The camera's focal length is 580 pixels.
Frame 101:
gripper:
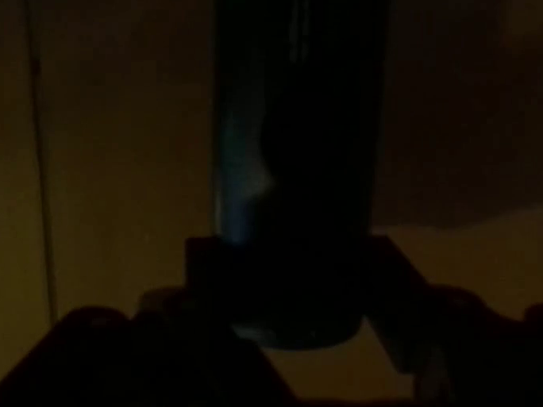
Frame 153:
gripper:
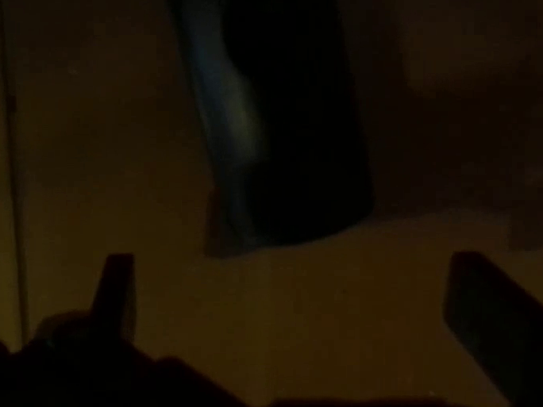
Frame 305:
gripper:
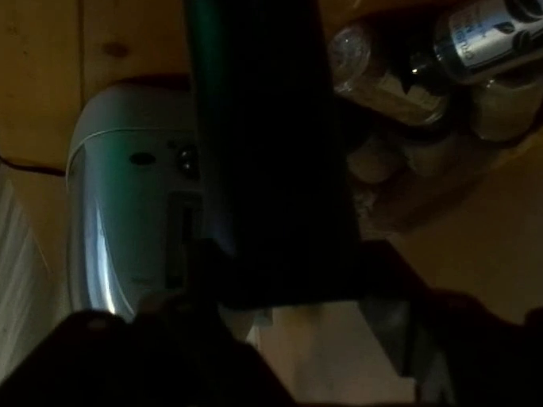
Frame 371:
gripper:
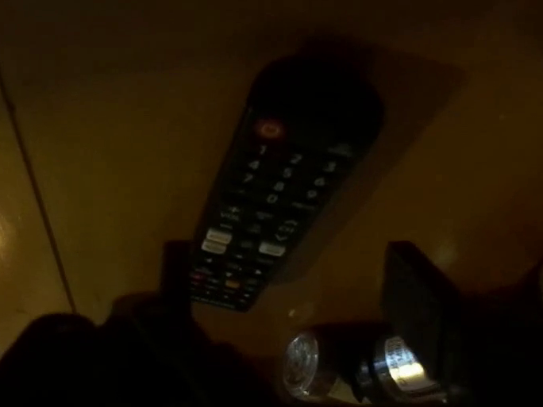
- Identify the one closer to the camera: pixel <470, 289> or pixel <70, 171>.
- Pixel <70, 171>
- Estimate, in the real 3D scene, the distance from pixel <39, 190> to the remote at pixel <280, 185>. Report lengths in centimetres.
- 12.6 cm
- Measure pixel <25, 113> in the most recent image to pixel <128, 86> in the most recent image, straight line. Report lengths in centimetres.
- 4.9 cm
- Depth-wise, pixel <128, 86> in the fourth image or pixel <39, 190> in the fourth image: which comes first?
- Pixel <128, 86> in the fourth image
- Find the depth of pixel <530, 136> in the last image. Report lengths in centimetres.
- 21.5 cm
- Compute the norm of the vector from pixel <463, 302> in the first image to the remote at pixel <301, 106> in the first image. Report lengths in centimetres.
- 5.5 cm
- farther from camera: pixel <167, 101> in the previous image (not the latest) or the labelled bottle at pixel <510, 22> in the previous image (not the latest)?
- Pixel <167, 101> in the previous image (not the latest)
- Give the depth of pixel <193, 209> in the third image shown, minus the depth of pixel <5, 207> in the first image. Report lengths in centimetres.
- 22.0 cm
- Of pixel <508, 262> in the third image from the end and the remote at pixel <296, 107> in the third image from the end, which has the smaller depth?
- The remote at pixel <296, 107> in the third image from the end
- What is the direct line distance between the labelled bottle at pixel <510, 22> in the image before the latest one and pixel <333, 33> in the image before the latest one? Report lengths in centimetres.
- 9.8 cm
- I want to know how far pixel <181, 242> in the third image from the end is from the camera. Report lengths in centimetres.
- 17.3 cm
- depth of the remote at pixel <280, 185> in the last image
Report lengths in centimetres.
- 21.7 cm
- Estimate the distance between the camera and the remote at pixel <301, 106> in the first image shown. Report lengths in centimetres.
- 13.0 cm
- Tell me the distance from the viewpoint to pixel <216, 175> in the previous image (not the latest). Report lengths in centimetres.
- 15.8 cm
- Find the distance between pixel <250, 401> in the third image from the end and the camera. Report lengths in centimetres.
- 19.3 cm
